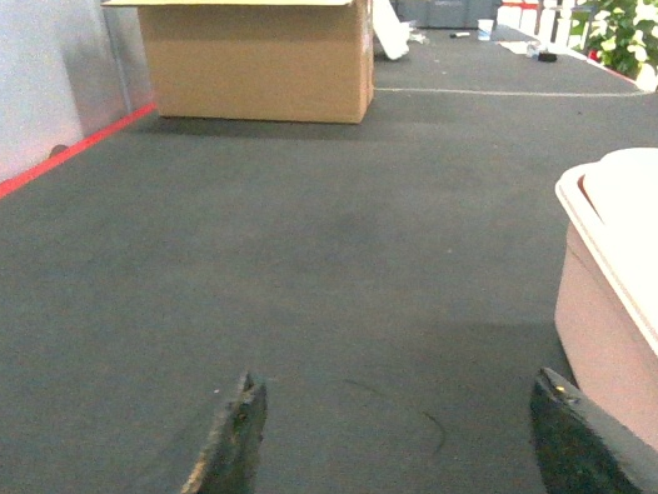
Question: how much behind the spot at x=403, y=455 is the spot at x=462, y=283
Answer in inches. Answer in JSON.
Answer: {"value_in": 7.6}

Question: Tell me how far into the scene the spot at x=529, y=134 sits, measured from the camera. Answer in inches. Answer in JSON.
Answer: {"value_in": 40.0}

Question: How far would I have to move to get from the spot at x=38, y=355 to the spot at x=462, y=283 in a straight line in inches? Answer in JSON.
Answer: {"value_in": 16.3}

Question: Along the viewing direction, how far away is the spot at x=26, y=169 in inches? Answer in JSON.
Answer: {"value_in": 35.1}

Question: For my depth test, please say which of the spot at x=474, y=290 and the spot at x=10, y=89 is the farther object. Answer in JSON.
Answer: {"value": "spot at x=10, y=89"}

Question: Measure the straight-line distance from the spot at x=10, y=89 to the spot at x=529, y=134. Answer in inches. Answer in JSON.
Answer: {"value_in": 37.1}

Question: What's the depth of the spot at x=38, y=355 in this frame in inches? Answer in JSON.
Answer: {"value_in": 17.9}

